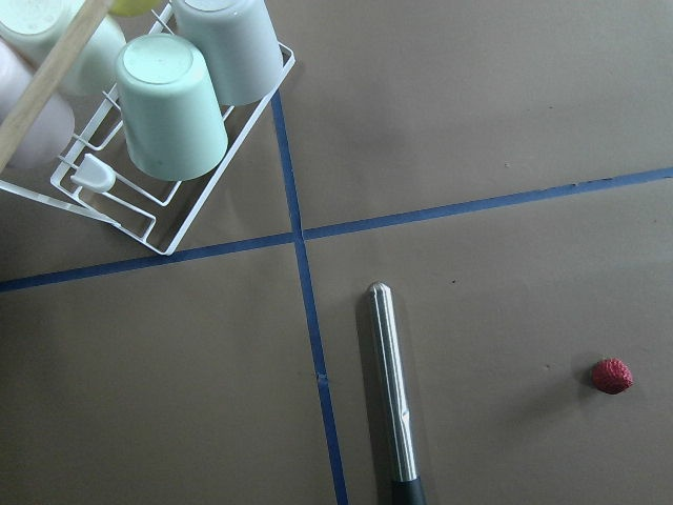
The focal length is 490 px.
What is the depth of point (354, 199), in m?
0.460
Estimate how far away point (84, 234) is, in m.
0.458
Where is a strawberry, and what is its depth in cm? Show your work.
Position in the image: (611, 376)
Edges: (594, 384), (627, 368)
Size in pixels = √((627 - 594)² + (384 - 368)²) = 37 px
Actual size ≈ 3.0 cm
Distance = focal length × actual size / size in pixels = 490 × 3.0 / 37 = 39.7 cm
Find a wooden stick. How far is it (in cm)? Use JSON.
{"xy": [53, 71], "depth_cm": 30.7}
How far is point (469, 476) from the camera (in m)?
0.439
